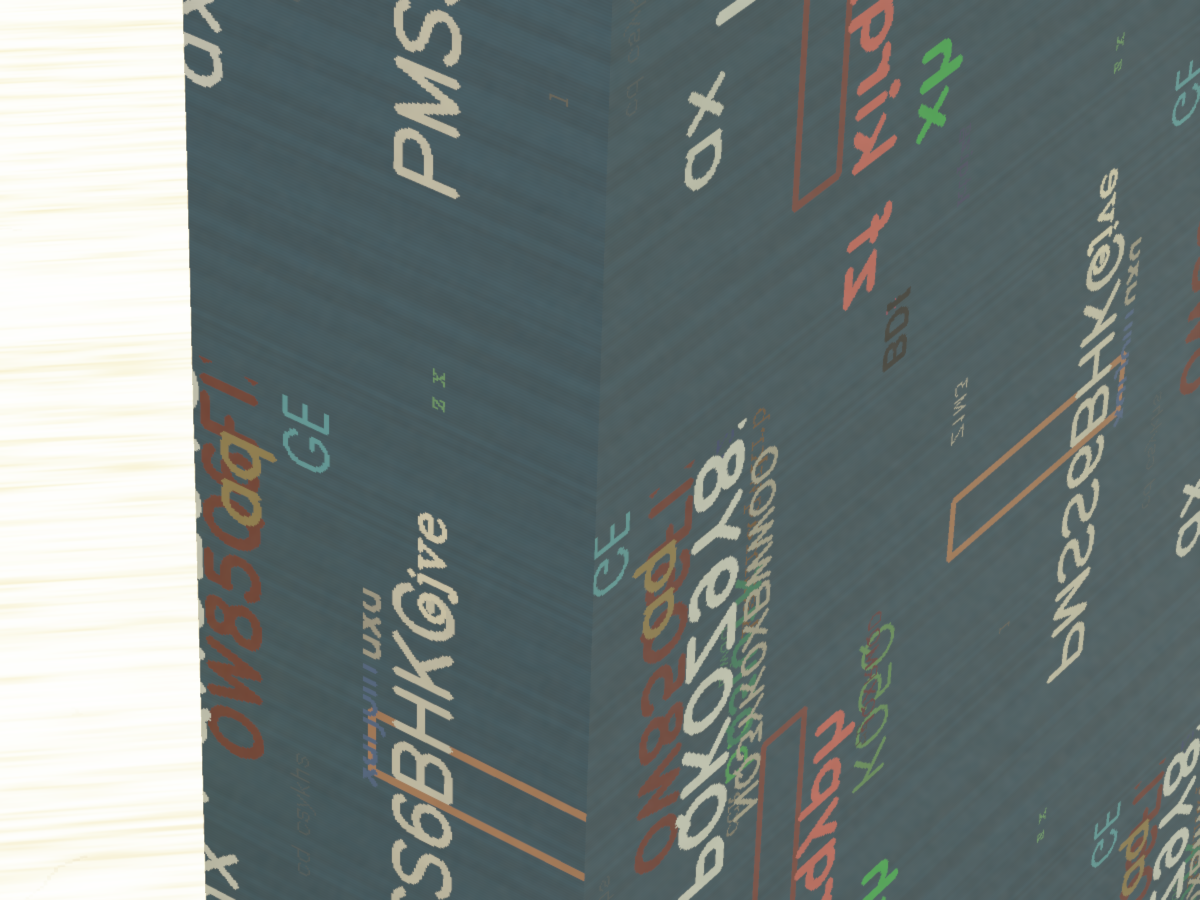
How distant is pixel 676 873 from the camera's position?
1.777 ft

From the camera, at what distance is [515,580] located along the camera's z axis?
0.509 m

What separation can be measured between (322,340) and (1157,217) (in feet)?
0.384

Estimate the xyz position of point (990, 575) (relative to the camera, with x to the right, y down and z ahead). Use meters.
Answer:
(0.044, 0.014, 0.580)

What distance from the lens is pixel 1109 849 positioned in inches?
25.29

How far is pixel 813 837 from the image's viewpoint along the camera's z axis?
1.860ft

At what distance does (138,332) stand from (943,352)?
0.377m

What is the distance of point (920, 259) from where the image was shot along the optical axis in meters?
0.535

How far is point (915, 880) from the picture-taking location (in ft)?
1.953

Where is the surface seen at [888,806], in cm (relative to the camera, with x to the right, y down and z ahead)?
(3.3, 4.0, 58.1)

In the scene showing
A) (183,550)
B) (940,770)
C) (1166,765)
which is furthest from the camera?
(183,550)

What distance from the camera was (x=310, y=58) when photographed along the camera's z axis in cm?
49.1

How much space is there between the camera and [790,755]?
1.818 feet

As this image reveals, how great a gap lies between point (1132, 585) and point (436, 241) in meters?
0.152

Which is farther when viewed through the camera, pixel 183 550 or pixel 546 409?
pixel 183 550

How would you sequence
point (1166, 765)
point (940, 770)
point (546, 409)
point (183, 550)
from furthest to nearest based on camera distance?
point (183, 550), point (1166, 765), point (940, 770), point (546, 409)

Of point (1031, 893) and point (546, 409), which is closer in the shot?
point (546, 409)

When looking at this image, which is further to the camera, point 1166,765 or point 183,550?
point 183,550

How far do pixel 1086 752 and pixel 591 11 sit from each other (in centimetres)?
18.7

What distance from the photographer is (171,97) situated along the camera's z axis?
968 mm

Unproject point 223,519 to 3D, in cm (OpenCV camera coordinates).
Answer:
(-3.9, 0.7, 53.2)

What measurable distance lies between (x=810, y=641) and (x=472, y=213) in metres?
0.082
